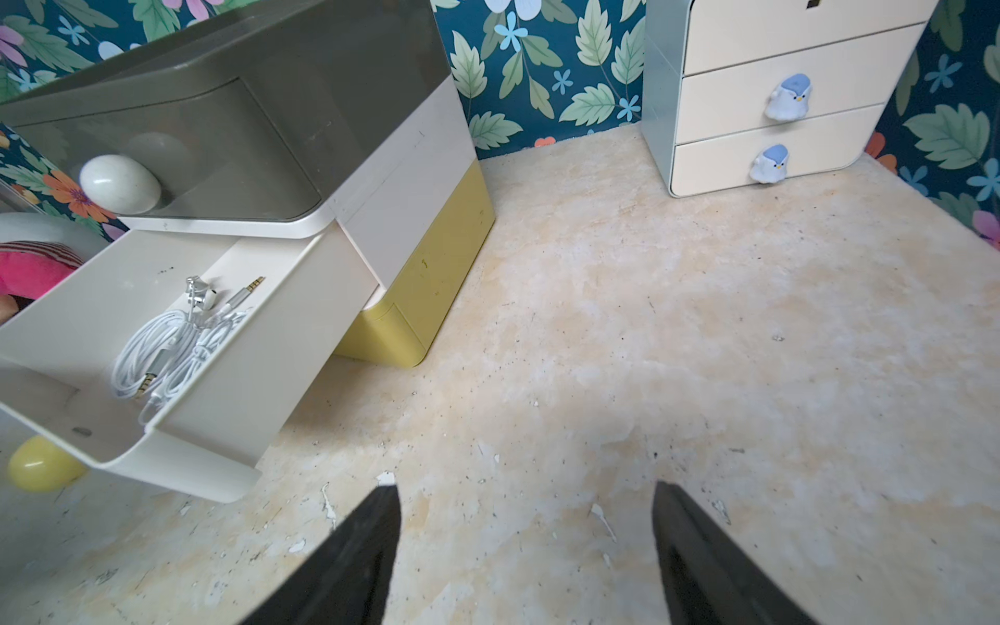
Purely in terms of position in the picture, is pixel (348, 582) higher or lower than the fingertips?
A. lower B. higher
A
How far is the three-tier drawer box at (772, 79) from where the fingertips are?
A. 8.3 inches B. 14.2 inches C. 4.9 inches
B
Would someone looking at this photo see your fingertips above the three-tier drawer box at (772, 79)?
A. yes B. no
B
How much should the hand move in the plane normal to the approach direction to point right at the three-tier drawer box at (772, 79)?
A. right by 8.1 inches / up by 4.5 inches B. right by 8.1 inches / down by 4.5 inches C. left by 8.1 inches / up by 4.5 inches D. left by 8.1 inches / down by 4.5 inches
A
